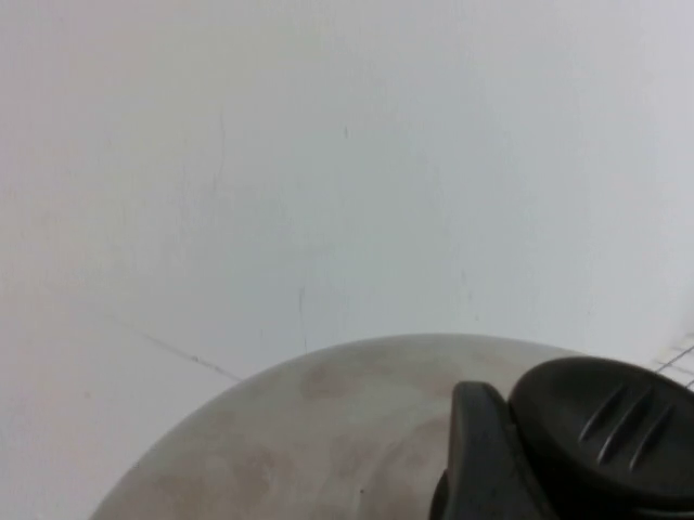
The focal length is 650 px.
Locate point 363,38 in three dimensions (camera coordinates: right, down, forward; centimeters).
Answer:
(1.2, -13.1, 37.3)

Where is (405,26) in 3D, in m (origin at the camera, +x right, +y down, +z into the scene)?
(0.036, -0.141, 0.384)

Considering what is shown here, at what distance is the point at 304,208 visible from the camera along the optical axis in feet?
1.235

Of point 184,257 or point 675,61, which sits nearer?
point 184,257

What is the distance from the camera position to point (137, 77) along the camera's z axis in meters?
0.316

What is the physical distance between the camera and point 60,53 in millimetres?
295

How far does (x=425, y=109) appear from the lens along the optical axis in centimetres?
40.2

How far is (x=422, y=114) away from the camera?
0.401m

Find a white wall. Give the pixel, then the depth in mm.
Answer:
(324, 163), 377 mm

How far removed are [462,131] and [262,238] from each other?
0.149 meters

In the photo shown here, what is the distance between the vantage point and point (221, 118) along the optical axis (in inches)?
13.55

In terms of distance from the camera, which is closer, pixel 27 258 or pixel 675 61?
pixel 27 258

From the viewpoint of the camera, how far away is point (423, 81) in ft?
1.304

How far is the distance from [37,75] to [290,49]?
0.416 feet

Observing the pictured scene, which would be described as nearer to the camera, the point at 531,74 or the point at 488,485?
the point at 488,485

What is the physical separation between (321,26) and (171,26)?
8.3 centimetres

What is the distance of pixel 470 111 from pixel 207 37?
6.83 inches

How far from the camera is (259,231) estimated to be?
366 mm
